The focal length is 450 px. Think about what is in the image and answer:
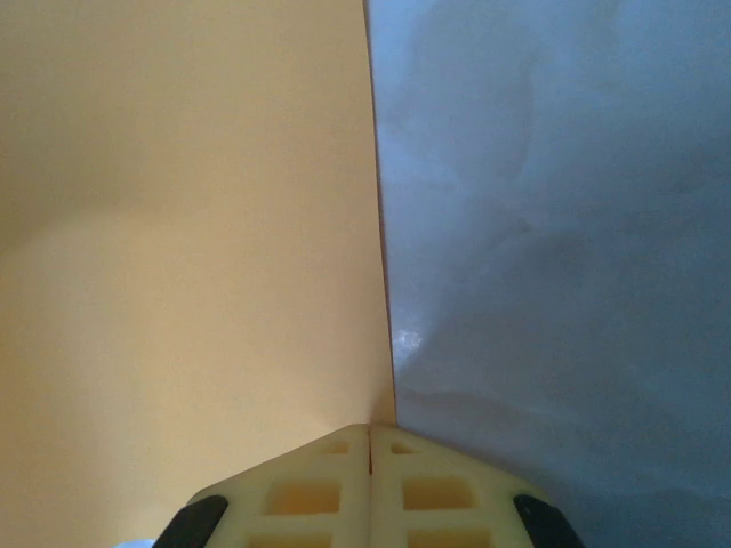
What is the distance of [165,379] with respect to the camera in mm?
112

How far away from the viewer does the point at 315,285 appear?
8.7cm

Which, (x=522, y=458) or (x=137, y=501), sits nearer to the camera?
(x=522, y=458)

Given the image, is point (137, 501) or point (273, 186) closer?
point (273, 186)

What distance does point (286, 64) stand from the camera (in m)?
0.08

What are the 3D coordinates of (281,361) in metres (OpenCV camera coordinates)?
(-0.018, 0.017, 0.095)

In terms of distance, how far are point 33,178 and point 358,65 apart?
0.09 meters

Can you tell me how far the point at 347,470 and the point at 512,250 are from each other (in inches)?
1.67

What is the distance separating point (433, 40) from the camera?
0.205 ft

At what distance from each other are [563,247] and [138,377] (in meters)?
0.11

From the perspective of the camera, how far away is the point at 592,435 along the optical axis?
65 millimetres

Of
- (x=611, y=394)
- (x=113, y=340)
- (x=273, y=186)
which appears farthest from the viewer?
(x=113, y=340)

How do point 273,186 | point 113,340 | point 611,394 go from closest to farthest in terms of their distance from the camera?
1. point 611,394
2. point 273,186
3. point 113,340

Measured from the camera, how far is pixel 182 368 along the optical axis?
0.356 ft

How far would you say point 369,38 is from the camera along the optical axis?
7.0 centimetres

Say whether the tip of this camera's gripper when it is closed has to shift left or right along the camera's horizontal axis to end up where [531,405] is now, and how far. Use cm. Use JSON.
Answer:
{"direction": "right", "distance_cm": 2.5}

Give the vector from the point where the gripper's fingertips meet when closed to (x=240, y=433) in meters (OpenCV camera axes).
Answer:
(-0.030, 0.001, 0.013)

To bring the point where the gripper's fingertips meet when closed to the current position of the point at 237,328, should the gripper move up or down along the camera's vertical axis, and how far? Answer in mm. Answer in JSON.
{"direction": "up", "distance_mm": 25}

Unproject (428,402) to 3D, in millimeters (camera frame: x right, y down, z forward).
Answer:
(11, 22, 82)

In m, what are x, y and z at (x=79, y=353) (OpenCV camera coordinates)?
(-0.079, 0.021, 0.123)

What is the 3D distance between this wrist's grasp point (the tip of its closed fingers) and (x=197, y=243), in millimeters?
57

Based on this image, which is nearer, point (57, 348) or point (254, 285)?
point (254, 285)

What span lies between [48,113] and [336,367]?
0.09 m

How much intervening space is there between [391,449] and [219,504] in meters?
0.03

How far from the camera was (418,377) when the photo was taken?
0.08 metres

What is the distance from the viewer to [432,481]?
7.1 cm

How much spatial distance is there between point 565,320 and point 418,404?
0.03m
